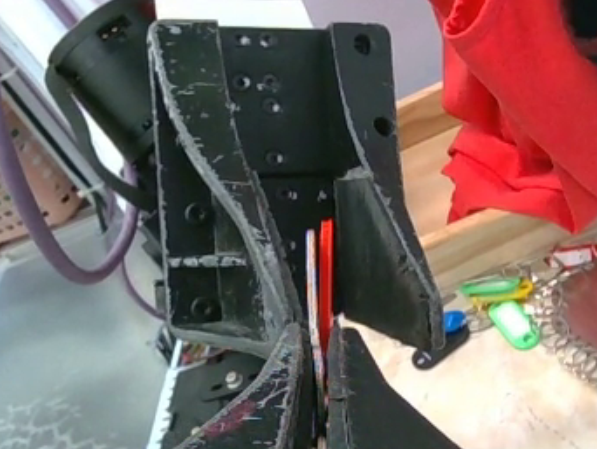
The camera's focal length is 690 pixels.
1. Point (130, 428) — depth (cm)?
59.2 cm
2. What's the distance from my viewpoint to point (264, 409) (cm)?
9.9 cm
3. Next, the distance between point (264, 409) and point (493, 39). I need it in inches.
13.0 in
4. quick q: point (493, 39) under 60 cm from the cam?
yep
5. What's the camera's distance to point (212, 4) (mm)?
247 mm
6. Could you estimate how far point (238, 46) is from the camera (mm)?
231 mm
